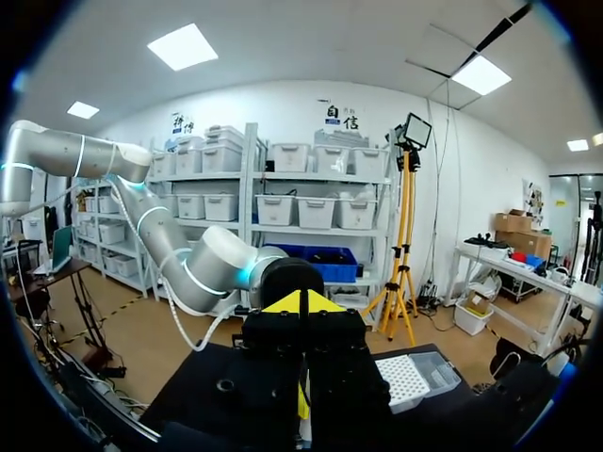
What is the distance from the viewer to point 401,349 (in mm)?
429

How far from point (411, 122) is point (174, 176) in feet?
6.696

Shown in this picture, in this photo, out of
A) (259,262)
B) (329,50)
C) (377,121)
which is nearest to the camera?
(259,262)

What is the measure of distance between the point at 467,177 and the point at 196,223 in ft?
10.625

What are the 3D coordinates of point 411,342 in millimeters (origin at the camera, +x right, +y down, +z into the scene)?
(889, 1027, 1262)

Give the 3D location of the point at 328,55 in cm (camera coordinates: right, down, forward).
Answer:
(22.6, -163.0, 144.8)

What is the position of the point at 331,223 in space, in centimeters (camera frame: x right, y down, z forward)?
(19.1, 2.5, 146.9)

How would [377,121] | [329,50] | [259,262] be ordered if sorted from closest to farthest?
1. [259,262]
2. [329,50]
3. [377,121]

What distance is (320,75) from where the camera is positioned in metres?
1.843

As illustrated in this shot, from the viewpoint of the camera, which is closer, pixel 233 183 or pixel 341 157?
pixel 341 157

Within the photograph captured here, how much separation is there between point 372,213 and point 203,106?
236.5 centimetres

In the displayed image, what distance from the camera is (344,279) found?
148.5 centimetres

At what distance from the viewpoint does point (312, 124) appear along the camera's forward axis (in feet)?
6.502

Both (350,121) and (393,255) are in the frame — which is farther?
(350,121)

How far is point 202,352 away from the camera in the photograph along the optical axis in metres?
0.384

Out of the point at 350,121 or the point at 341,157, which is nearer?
the point at 341,157

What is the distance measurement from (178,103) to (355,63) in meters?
2.342

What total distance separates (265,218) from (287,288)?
1.346 m

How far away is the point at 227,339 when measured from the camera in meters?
1.346

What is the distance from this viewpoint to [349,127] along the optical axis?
1.972 metres

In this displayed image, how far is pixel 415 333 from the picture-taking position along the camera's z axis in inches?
56.75

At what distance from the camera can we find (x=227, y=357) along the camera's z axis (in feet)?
1.282

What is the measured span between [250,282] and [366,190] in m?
1.169
